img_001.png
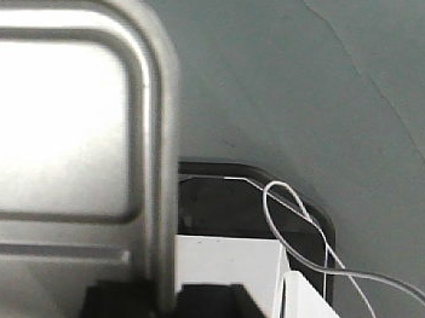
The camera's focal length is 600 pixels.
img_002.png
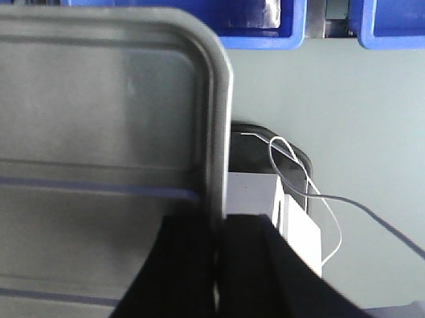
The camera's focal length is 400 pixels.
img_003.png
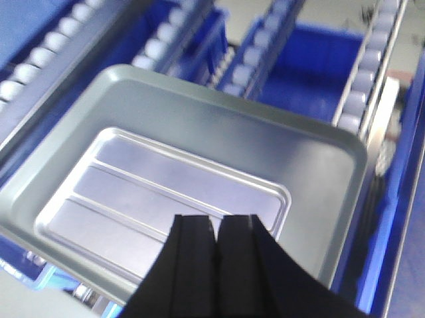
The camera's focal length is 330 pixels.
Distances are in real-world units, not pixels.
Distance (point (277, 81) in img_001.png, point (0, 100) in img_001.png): 0.86 metres
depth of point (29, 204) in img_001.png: 0.12 metres
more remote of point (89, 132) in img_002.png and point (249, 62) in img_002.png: point (249, 62) in img_002.png
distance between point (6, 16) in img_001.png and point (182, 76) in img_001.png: 0.99 metres
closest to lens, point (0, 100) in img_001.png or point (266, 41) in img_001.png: point (0, 100) in img_001.png
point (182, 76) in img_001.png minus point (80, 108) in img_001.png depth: 0.98 metres
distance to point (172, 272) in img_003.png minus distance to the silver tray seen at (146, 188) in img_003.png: -0.27 metres
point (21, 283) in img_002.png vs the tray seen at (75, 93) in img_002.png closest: the tray seen at (75, 93) in img_002.png
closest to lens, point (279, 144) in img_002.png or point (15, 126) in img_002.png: point (15, 126) in img_002.png
